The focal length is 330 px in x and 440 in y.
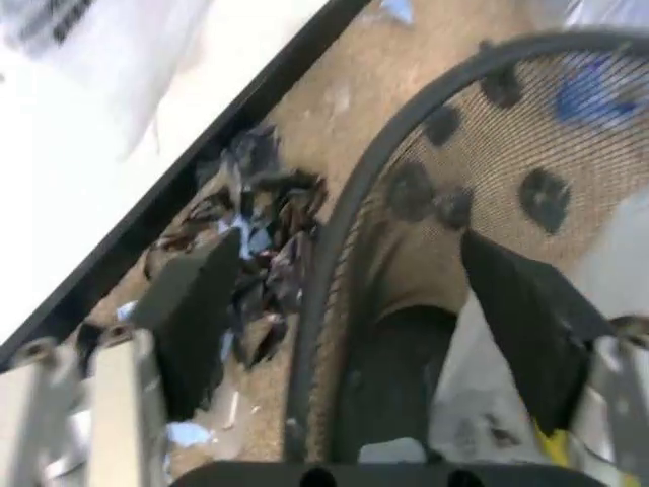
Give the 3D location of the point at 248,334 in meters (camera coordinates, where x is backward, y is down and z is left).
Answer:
(-0.348, 0.071, 0.076)

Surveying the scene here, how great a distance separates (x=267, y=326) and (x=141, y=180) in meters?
0.170

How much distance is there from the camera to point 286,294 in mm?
356

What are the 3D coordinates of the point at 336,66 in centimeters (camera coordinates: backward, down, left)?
(-44.9, -18.2, -2.0)

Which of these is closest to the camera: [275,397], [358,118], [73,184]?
[73,184]

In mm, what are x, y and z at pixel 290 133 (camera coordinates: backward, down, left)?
(-422, -106, 39)

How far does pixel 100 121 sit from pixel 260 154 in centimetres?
25.2

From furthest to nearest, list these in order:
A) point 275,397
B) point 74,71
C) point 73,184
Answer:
point 275,397 > point 73,184 > point 74,71

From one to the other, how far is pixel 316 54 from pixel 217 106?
15.6cm

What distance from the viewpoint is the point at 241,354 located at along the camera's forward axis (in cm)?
34.2

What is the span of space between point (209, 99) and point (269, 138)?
0.083m

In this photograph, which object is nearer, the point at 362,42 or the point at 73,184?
the point at 73,184

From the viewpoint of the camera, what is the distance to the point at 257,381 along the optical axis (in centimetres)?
34.0

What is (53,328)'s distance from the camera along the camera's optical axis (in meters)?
0.329

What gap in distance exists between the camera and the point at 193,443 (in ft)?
1.036

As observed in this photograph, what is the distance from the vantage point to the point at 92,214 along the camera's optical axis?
0.309 metres

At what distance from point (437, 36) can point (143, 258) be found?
0.445m

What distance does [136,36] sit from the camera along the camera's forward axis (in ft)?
0.526

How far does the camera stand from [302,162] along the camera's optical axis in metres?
0.412

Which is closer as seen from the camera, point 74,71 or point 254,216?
point 74,71

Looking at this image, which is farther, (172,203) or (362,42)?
(362,42)

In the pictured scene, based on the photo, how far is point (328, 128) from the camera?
1.395 feet

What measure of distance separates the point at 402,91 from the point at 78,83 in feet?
1.247
